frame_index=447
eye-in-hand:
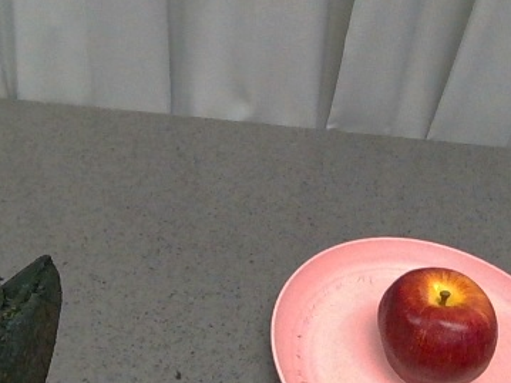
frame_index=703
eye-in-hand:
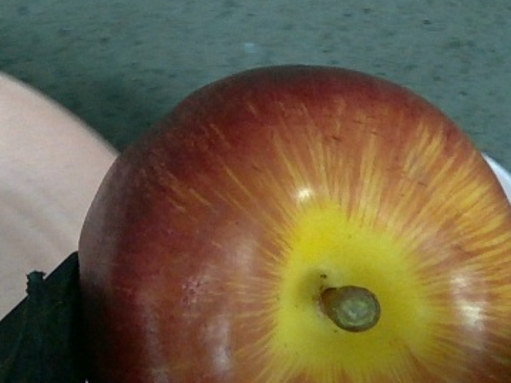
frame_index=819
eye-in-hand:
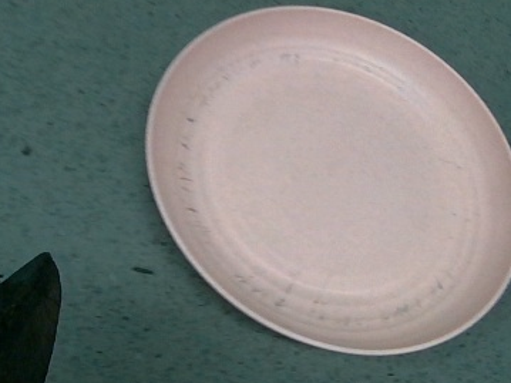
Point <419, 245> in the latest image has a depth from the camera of 34.0 centimetres.
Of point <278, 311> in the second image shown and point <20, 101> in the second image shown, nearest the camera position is point <278, 311> in the second image shown.
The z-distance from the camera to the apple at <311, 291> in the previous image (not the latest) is 7.9 centimetres.
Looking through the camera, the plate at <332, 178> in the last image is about 34.6 centimetres away.
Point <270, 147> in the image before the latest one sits 8.0 centimetres from the camera.
